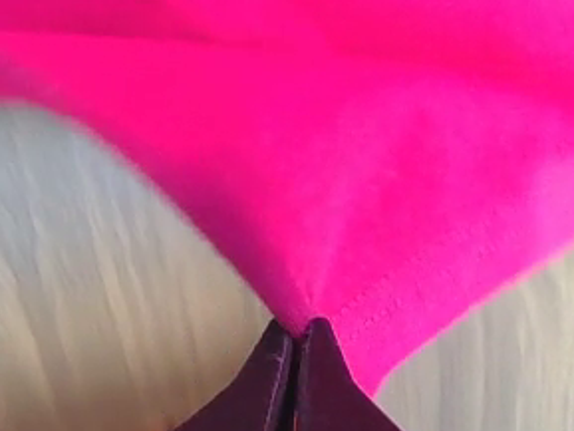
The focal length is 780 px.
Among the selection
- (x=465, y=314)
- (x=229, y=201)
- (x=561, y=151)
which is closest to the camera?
(x=229, y=201)

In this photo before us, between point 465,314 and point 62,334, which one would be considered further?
point 465,314

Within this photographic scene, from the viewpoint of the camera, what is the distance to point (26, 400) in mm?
226

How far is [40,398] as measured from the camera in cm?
22.7

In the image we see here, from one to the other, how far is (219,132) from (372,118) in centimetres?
4.3

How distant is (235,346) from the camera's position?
0.783 ft

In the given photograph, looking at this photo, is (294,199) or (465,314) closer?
(294,199)

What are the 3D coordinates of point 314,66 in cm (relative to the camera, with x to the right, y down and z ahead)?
(0.7, -3.7, 19.8)

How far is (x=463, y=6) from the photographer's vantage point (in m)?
0.202

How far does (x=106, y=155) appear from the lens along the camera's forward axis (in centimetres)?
19.6

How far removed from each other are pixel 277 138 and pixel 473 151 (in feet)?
0.213

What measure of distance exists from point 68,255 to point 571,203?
15.4 cm

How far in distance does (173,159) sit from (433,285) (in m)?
0.099

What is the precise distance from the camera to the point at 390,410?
0.274 m

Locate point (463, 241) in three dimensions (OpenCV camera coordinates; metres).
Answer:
(0.056, 0.008, 0.243)

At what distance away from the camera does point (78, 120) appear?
0.613 feet

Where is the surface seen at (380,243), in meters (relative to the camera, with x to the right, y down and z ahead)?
(0.028, 0.008, 0.233)

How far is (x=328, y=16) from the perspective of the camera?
7.61 inches

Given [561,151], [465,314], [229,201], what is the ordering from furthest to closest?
[465,314] → [561,151] → [229,201]

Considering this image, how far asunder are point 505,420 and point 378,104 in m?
0.154

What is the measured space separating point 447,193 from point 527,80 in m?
0.040

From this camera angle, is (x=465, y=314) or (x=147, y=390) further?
(x=465, y=314)

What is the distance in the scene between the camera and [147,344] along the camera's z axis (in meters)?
0.229
